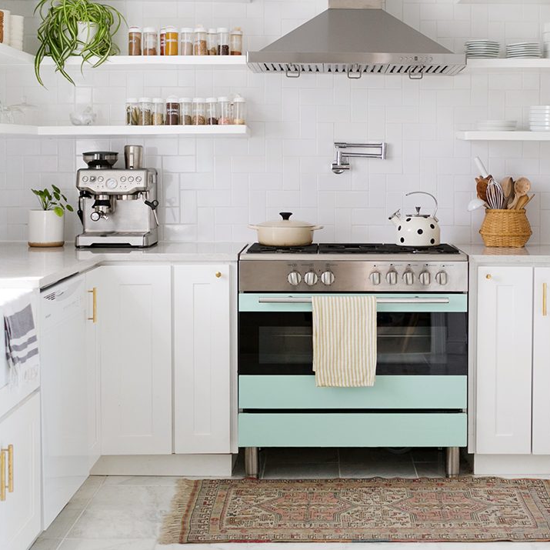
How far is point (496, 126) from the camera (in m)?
4.176
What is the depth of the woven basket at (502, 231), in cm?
408.2
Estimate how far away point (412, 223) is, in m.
3.939
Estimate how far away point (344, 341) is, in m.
3.703
